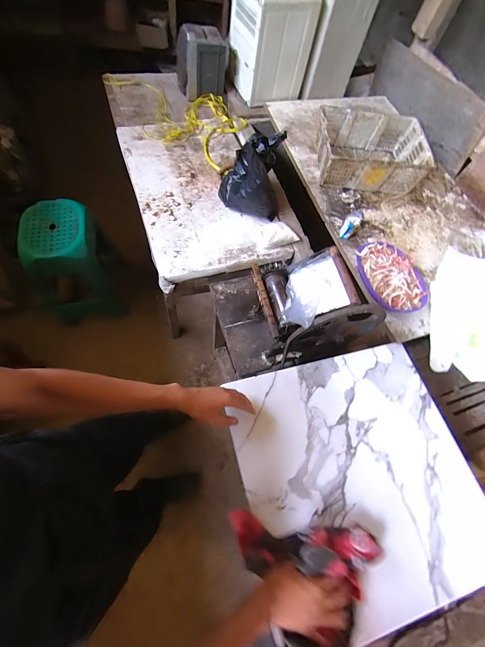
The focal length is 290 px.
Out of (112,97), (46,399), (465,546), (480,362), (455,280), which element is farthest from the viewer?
(112,97)

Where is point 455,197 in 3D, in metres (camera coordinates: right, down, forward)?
(1.051, -0.623, 1.417)

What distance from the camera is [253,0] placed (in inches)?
48.52

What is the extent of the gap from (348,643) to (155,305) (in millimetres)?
1451

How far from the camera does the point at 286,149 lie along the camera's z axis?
1392 mm

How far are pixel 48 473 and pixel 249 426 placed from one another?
368 mm

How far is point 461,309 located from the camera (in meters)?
1.033

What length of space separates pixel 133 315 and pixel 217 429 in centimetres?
75.3

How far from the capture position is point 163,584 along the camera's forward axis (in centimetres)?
113.6

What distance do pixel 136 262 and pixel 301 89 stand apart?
1.291 metres

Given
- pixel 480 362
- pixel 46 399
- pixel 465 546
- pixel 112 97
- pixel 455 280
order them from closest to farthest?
pixel 46 399, pixel 465 546, pixel 480 362, pixel 455 280, pixel 112 97

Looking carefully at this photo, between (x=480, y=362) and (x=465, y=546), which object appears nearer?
(x=465, y=546)

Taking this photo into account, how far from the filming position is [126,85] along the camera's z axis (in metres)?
1.464

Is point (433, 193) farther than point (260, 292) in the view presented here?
Yes

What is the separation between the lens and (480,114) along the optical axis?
1.282 metres

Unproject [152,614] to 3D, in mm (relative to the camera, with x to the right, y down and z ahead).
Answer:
(-334, 1083, 1068)

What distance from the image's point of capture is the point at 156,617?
1064mm

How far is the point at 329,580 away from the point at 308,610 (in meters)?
0.055

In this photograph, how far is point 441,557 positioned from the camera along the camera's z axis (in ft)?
1.856

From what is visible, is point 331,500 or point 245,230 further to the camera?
point 245,230

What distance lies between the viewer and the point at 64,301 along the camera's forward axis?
1.468 m

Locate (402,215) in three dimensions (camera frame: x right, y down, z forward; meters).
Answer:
(0.727, -0.493, 1.310)

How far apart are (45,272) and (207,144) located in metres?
0.935
